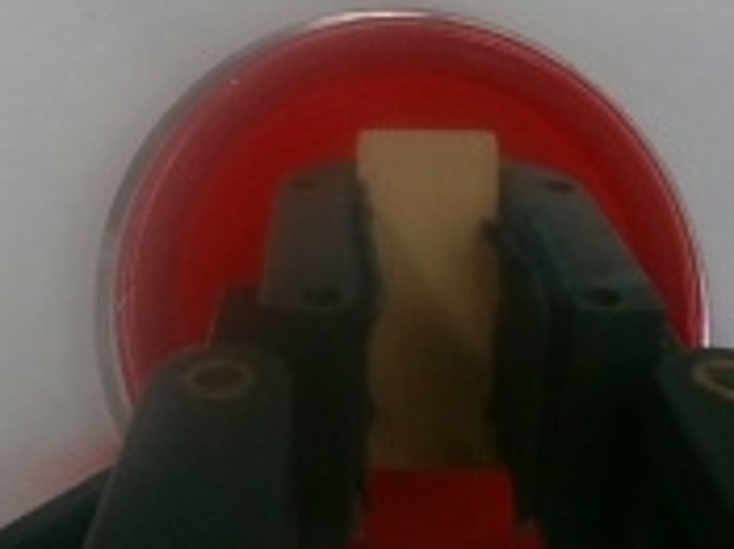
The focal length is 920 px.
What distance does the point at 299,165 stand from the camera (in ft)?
0.391

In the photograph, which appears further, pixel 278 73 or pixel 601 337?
pixel 278 73

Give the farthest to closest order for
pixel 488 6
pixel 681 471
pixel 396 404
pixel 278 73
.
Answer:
1. pixel 488 6
2. pixel 278 73
3. pixel 396 404
4. pixel 681 471

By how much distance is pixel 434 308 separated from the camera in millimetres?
94

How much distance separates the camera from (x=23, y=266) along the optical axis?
12.3 cm

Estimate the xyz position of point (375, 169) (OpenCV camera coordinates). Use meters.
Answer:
(0.001, -0.011, 0.095)

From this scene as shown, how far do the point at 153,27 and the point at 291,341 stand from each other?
0.237ft

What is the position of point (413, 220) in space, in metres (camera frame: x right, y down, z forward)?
(0.005, -0.006, 0.094)

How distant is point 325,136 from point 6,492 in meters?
0.062

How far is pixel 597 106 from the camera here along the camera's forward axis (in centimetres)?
12.3

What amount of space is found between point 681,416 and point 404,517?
45 mm

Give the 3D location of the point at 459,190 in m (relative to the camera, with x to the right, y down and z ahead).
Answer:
(0.009, -0.009, 0.094)

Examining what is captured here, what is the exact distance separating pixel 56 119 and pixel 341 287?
0.221ft

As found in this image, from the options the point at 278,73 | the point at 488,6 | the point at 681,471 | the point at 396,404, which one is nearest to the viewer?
the point at 681,471

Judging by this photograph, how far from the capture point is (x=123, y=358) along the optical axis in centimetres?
10.9

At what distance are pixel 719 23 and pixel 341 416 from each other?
10.4cm

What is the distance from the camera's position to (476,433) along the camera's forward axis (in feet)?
0.307

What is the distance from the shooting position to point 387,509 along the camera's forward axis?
0.106 meters

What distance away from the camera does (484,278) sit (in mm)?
93

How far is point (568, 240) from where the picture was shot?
0.084 meters

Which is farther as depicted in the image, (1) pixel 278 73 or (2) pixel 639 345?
(1) pixel 278 73
